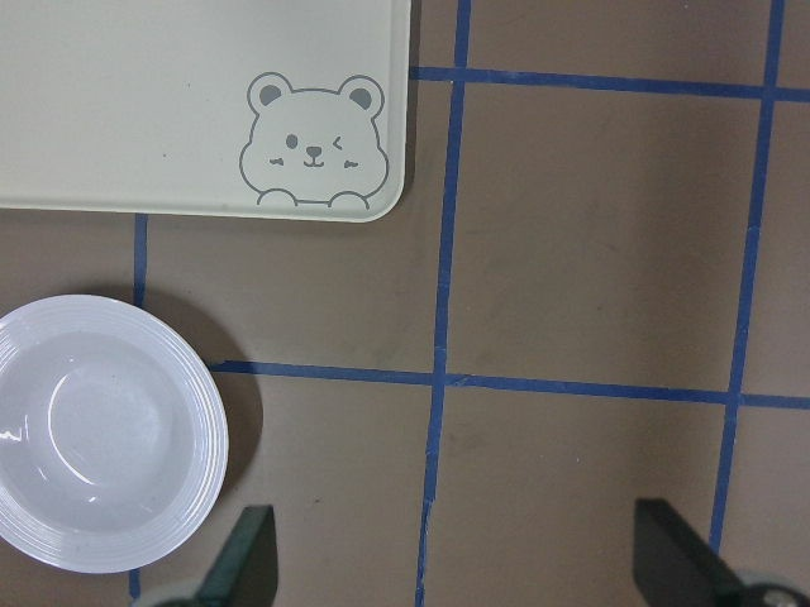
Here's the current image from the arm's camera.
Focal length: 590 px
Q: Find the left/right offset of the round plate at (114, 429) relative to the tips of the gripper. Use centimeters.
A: 25 centimeters to the left.
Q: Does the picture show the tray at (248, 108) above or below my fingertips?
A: Above.
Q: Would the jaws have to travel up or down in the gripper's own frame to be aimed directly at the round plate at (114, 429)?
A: Down.
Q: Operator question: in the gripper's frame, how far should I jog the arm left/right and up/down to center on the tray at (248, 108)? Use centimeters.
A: 13 centimeters to the left; 17 centimeters up.
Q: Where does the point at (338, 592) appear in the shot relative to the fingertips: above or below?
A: Below.
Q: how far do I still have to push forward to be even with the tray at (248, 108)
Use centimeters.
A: 31 centimeters.
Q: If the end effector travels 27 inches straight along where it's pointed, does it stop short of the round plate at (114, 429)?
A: No.
